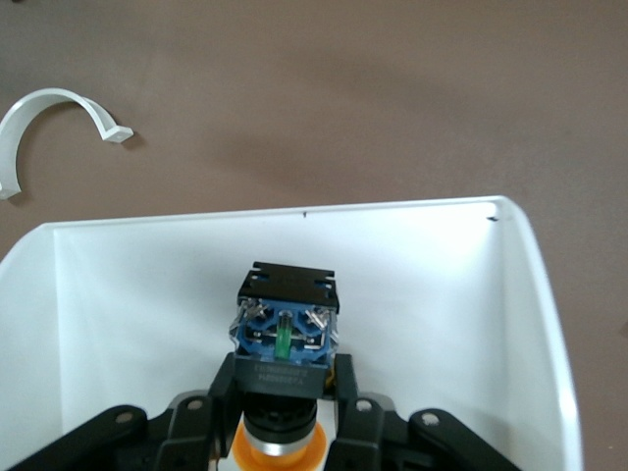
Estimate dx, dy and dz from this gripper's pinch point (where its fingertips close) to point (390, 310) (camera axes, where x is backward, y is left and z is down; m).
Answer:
(-0.038, -0.050, -0.021)

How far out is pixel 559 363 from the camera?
270 mm

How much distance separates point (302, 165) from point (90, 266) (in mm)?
241

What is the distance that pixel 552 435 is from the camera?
0.571ft

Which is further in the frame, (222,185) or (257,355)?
(222,185)

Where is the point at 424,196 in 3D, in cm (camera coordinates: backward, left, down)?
(-39.0, -11.1, -4.1)

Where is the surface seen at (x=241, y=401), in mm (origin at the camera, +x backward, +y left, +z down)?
(-147, 29, 64)

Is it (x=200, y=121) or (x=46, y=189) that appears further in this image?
(x=46, y=189)

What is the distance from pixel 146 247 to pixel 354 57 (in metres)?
0.301

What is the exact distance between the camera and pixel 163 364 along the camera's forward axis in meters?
0.229

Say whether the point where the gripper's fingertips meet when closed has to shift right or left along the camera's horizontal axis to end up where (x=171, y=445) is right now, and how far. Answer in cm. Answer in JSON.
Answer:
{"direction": "left", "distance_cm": 2.5}

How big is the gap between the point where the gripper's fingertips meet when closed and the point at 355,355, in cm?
5.6

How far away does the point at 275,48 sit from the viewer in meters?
0.413

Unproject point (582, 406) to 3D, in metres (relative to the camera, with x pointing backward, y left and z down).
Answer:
(-0.368, -0.260, 0.166)

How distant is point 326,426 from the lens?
7.73 inches

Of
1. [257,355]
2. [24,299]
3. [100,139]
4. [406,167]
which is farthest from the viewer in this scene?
[100,139]

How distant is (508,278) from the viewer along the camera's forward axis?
0.185 metres

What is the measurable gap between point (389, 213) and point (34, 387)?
22.1 cm

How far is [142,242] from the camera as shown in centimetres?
21.5

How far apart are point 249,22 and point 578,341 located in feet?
1.566

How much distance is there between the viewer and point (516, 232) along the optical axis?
0.586 ft

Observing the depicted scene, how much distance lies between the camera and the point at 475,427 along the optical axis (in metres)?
0.198

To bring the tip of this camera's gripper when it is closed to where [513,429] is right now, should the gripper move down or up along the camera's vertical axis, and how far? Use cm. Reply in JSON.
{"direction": "down", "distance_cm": 3.6}

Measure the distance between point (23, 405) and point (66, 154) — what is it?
0.355 meters

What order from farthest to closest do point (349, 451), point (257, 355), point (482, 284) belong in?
point (482, 284), point (257, 355), point (349, 451)

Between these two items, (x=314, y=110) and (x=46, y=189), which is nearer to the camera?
(x=314, y=110)

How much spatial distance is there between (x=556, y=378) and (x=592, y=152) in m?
0.234
